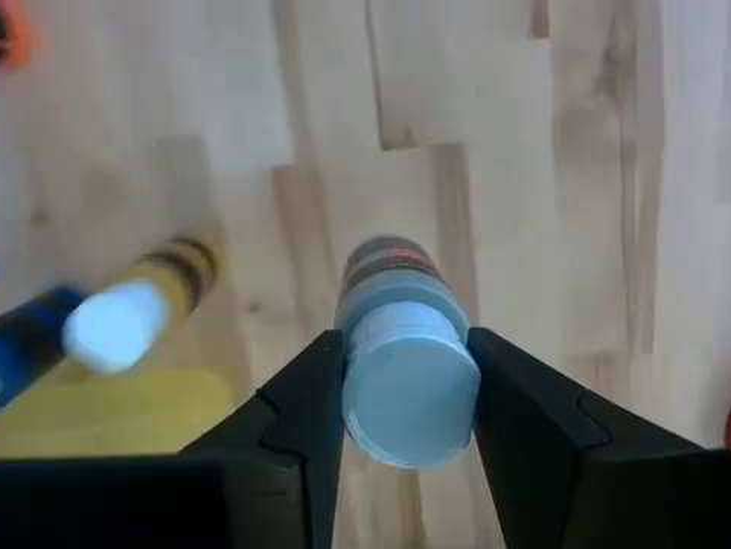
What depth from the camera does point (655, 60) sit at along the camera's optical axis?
242 mm

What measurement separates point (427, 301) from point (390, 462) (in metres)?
0.04

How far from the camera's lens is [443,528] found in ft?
1.03

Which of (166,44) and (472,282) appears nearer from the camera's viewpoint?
(166,44)

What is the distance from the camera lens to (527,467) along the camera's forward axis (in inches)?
3.04

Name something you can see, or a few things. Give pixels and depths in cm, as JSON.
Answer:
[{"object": "white-capped paint bottle", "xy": [404, 354], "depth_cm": 9.0}]

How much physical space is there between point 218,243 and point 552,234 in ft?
0.58

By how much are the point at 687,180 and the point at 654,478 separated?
0.859ft

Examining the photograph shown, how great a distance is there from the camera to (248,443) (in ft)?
0.20

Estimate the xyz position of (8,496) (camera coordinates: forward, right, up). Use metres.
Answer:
(0.034, -0.025, -0.015)

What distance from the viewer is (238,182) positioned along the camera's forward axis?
253 millimetres

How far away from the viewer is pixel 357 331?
104 mm

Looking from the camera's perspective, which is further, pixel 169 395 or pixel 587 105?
pixel 169 395

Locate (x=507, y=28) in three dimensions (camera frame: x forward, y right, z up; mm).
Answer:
(237, 69, 119)

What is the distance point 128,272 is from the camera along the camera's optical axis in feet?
0.63

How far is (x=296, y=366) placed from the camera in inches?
3.36

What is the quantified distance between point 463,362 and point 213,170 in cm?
19.8
